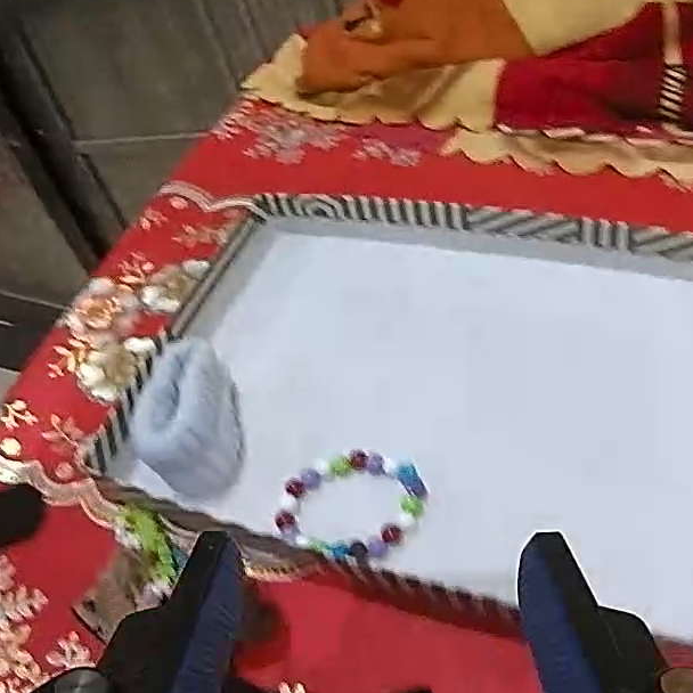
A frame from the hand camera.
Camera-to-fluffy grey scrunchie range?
13 inches.

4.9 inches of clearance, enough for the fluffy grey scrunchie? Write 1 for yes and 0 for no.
1

